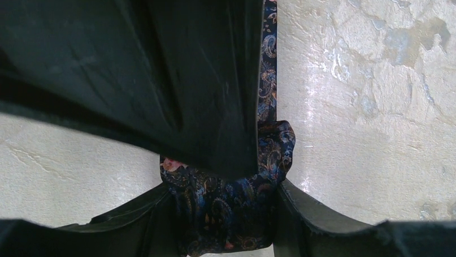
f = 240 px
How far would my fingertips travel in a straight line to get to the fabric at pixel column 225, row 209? 38 millimetres
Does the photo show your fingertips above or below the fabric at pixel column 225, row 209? above
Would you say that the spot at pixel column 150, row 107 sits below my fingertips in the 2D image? no
